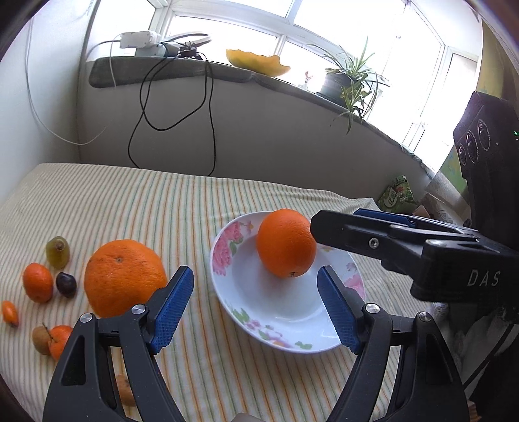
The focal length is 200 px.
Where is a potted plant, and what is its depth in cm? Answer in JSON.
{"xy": [350, 85], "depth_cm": 42.2}
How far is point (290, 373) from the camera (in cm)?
13.7
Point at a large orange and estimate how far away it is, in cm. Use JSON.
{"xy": [285, 243], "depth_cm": 18.6}
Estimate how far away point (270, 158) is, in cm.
57.4
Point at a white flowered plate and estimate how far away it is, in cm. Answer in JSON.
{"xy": [285, 314], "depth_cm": 18.3}
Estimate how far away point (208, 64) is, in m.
0.360
